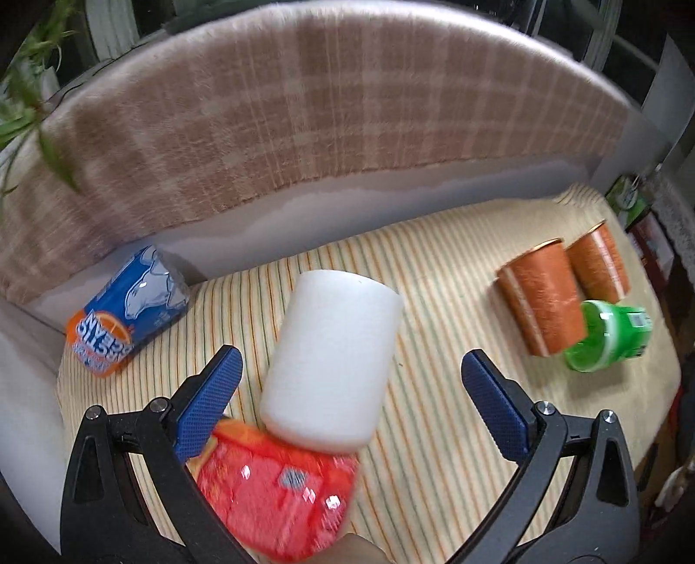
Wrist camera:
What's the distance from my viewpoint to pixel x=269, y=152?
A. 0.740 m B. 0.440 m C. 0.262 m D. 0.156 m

D

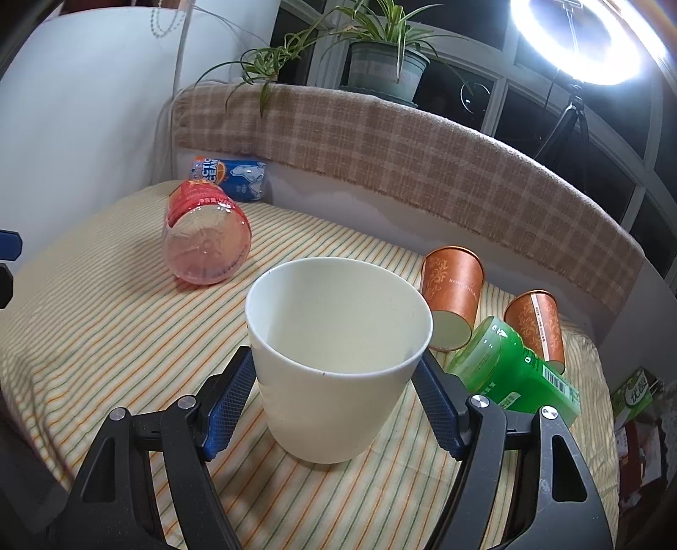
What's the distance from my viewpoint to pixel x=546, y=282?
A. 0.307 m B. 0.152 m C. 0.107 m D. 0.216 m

A

